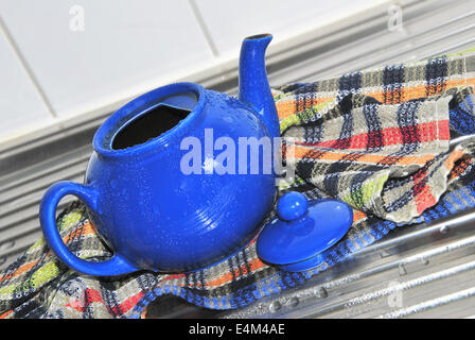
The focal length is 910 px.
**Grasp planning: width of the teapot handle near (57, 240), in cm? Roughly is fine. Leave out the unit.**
5

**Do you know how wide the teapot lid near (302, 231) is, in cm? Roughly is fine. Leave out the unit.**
8

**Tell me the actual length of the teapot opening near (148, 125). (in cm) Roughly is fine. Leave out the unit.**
7

